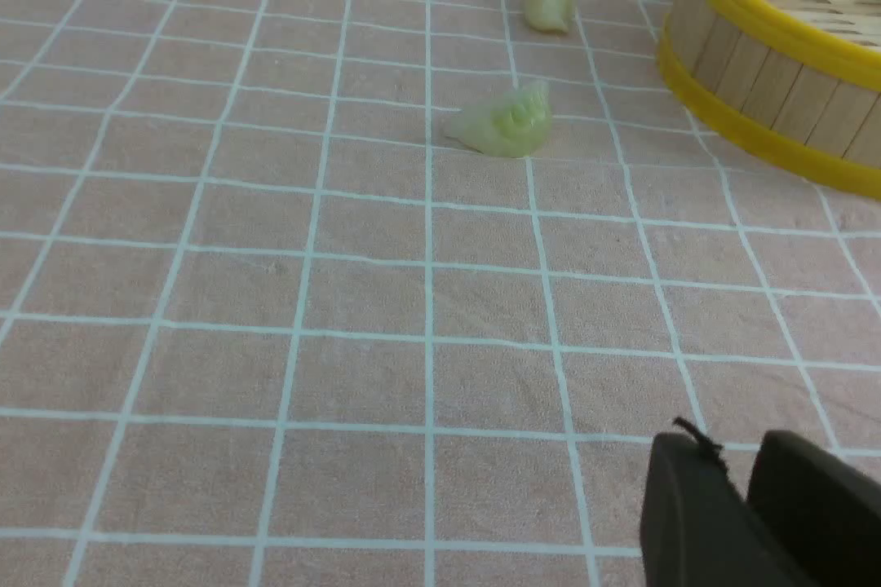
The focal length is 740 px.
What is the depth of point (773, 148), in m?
0.38
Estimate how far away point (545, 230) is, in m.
0.33
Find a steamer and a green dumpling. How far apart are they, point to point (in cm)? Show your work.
Steamer: at (806, 107), depth ~ 36.1 cm
Green dumpling: at (508, 125), depth ~ 35.9 cm
Offset in the image plane ~ 14.6 cm
Depth offset = 36.1 - 35.9 = 0.2 cm
Total distance = sqrt(offset in the image plane**2 + depth offset**2) = sqrt(14.6**2 + 0.2**2) = 14.6 cm
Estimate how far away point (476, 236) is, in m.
0.32
